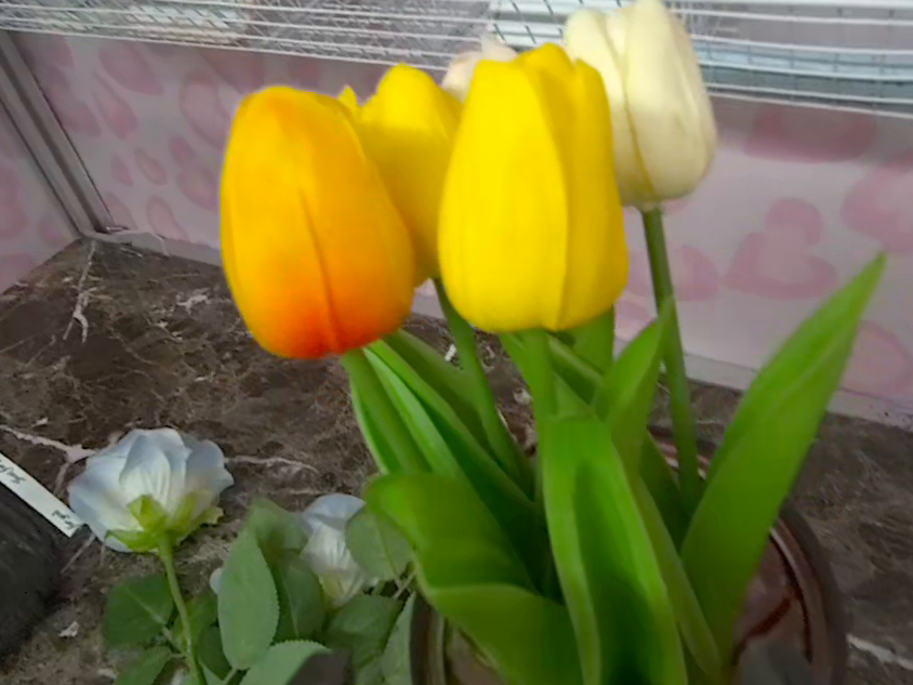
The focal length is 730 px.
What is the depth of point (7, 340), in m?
0.658
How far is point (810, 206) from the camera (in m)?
0.443
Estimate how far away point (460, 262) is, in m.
0.116
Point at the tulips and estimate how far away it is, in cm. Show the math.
Location: (525, 188)
Edges: (442, 196), (617, 183)
Size in pixels = sqrt((617 - 442)^2 + (196 - 183)^2) = 175 px
Physical size ≈ 2.8 cm
Depth = focal length * physical size / size in pixels = 730 * 2.8 / 175 = 11.7 cm
